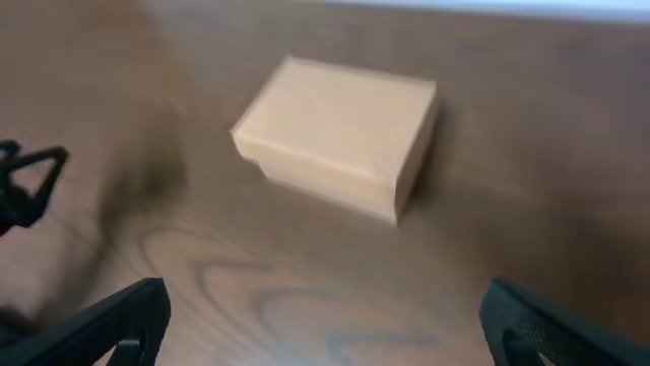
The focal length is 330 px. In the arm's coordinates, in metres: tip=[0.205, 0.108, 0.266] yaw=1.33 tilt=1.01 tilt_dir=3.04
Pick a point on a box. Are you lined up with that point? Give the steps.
Box: pixel (332, 130)
Spot straight below the gripper: (384, 363)
Error right in the picture: about -0.027 m
Error up in the picture: about 0.212 m
Picture right, in the arm's axes = (cos(yaw), sin(yaw)) = (cos(1.33), sin(1.33)) = (0.238, 0.971)
Picture up, in the arm's axes = (-sin(yaw), cos(yaw)) = (-0.971, 0.238)
Move = error right * picture right + error up * picture up = -0.027 * (0.238, 0.971) + 0.212 * (-0.971, 0.238) = (-0.212, 0.024) m
Goal = tip + move = (0.205, 0.108) + (-0.212, 0.024) = (-0.007, 0.132) m
Length of the move = sqrt((-0.212)^2 + 0.024^2) = 0.213 m
Lined up (within 0.02 m)? 0.213 >= 0.02, so no
